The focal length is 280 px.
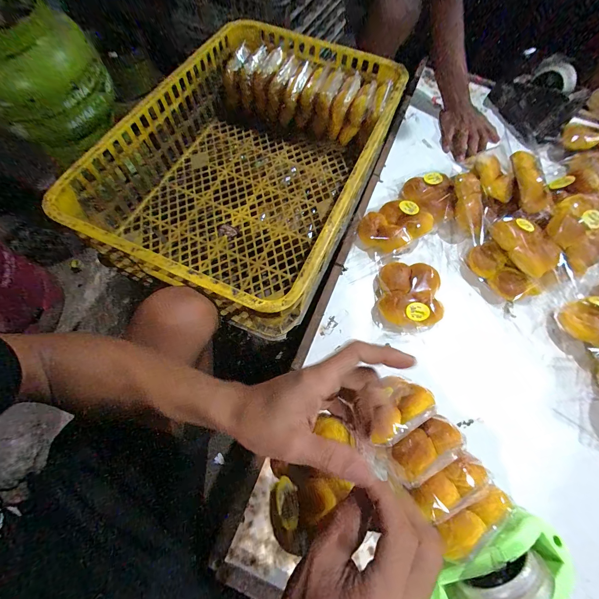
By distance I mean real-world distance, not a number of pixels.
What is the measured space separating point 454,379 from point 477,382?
0.04 metres

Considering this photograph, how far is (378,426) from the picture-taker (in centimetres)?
37.7

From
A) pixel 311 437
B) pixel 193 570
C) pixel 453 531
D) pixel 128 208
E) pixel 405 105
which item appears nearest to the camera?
pixel 311 437

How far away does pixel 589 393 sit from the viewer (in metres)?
0.48

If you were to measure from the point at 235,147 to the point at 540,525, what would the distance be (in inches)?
33.60

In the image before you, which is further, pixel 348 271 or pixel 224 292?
pixel 348 271

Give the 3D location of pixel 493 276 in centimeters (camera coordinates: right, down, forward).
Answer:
(35.8, -4.2, 52.7)

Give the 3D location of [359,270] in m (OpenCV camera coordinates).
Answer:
(0.118, -0.057, 0.556)

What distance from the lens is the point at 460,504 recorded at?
1.078 feet

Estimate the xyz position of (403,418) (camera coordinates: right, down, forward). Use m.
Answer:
(0.134, 0.153, 0.366)

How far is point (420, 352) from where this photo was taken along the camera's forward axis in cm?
49.5

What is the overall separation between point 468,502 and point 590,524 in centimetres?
25.0

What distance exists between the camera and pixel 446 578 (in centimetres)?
32.1

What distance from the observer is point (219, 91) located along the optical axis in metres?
0.67

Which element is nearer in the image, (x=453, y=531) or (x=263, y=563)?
(x=453, y=531)

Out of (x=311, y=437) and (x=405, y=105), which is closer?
(x=311, y=437)

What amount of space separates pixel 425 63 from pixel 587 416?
90.8cm

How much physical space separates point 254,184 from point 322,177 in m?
0.16

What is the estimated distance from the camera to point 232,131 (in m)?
0.71

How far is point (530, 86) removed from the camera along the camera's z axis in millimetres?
704

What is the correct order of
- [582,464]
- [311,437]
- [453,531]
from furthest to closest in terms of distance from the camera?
[582,464], [453,531], [311,437]

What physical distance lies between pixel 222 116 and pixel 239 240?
366mm

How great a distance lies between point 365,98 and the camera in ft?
1.99
